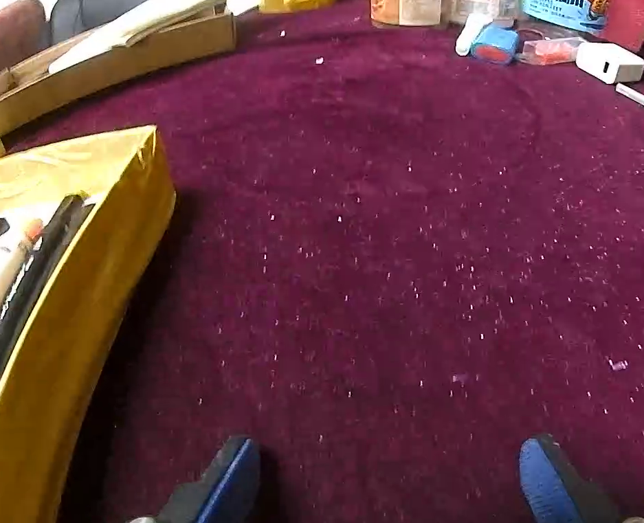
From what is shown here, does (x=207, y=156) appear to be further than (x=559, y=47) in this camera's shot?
No

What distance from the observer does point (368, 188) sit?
0.648 ft

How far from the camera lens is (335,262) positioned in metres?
0.166

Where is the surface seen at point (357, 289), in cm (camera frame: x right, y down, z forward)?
(1.3, 1.0, 15.6)

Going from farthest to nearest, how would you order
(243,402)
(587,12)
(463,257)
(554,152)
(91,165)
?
(587,12) → (554,152) → (91,165) → (463,257) → (243,402)

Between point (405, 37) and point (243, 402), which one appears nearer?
point (243, 402)

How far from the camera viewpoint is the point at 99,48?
320 millimetres

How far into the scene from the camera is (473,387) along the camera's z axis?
124mm

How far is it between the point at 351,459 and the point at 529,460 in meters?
0.051

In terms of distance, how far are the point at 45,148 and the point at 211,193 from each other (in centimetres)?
10.2

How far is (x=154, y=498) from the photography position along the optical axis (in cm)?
10.9

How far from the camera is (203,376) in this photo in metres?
0.137

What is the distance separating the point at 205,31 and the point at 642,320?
38.6 centimetres

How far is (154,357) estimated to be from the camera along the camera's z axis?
0.144m

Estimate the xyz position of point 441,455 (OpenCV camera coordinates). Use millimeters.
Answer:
(34, 56, 111)

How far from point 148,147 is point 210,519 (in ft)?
0.499

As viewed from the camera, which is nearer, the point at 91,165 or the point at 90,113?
the point at 91,165

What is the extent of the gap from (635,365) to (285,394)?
126 mm

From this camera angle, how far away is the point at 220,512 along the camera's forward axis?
0.080 metres

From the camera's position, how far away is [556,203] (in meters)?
0.183

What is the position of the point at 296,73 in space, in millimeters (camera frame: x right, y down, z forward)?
(-24, -145, 306)

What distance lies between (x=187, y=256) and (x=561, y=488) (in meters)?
0.161

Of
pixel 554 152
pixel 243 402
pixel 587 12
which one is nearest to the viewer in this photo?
pixel 243 402
